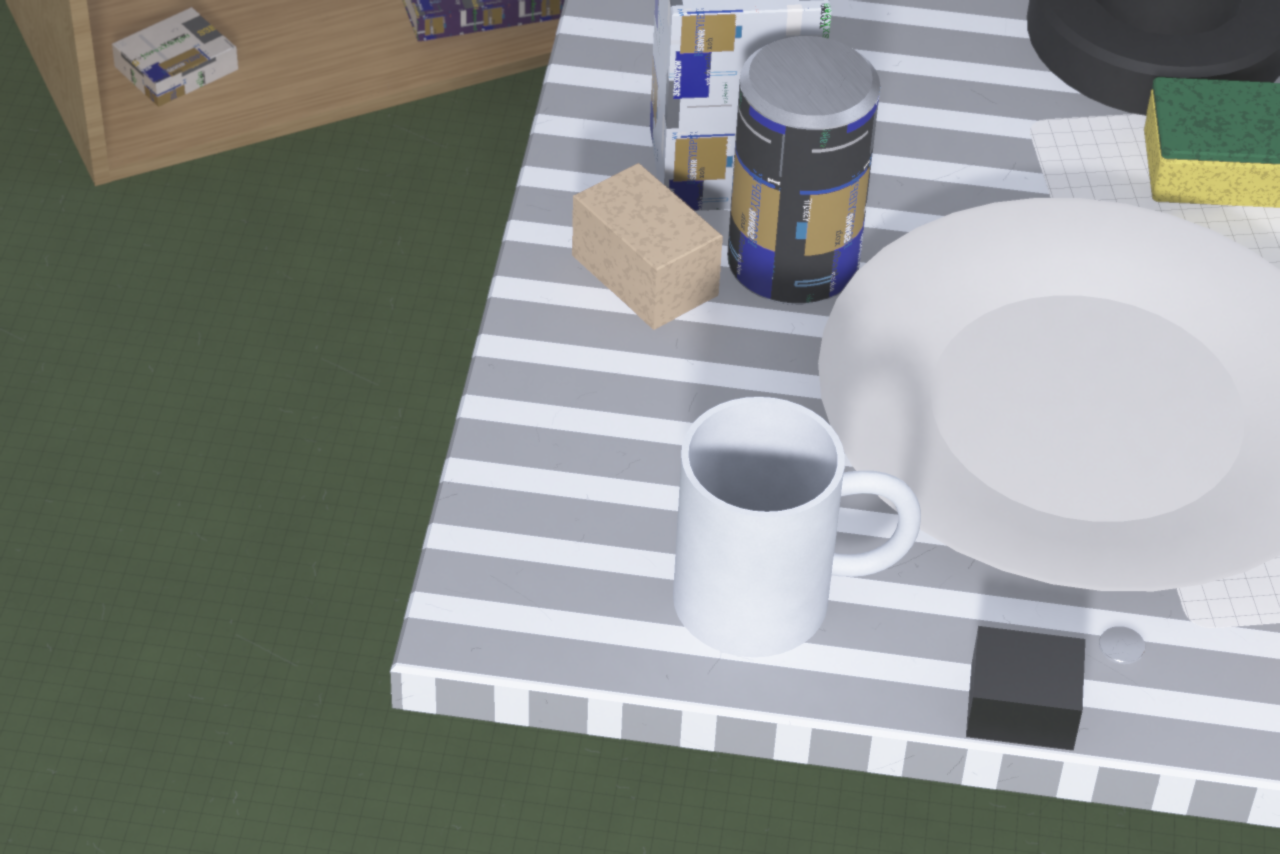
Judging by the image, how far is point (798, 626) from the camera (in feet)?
4.243

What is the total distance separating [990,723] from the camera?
4.146 feet

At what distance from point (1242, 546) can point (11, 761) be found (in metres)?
1.058

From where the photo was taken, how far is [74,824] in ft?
6.738

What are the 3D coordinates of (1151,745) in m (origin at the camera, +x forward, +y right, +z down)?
(1.273, 0.220, 0.137)

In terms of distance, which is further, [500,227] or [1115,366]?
[500,227]

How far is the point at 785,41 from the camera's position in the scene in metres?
1.400

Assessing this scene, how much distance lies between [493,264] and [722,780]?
0.555 m

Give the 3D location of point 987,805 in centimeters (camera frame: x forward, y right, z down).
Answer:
(208.9, 24.6, 26.8)

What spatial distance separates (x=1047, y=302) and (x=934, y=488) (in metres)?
0.148

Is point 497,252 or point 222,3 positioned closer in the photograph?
point 497,252

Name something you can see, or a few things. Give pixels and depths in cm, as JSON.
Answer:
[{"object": "plate", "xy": [1069, 391], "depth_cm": 141.2}, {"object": "mug", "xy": [776, 555], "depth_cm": 125.0}]

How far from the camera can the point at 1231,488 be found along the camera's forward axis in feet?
4.490

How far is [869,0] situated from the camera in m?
1.619

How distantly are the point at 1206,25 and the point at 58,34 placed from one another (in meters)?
1.202

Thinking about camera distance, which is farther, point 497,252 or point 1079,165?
point 497,252

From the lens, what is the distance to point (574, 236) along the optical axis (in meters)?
1.460

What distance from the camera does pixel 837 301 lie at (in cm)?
142.7
